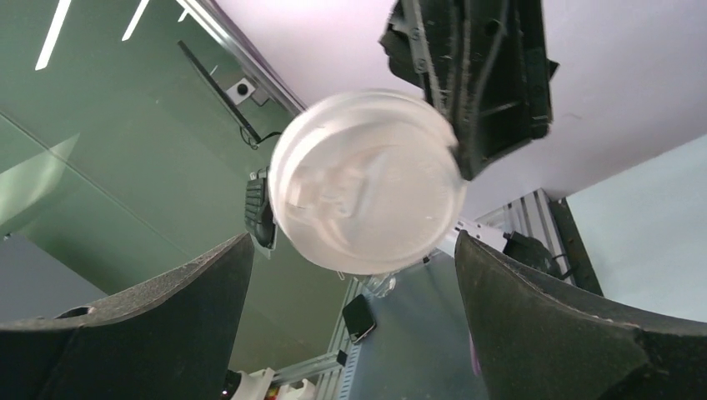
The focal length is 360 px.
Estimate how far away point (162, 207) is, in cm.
134.0
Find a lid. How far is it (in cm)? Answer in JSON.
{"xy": [367, 183], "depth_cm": 14.9}
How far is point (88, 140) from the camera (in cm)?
123.8
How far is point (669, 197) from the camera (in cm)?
54.4
